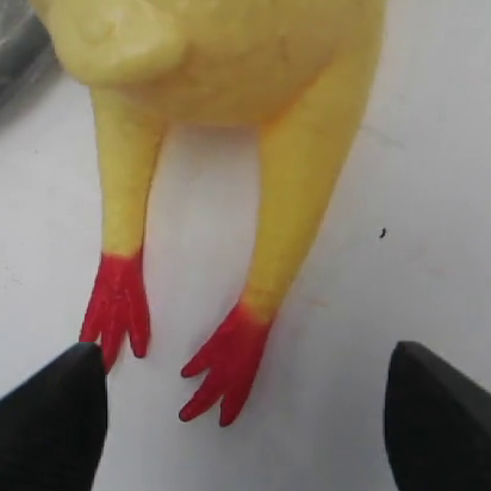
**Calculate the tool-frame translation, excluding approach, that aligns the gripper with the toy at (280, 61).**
0.009 m right; 0.067 m up

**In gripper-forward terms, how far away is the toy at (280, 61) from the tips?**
0.037 m

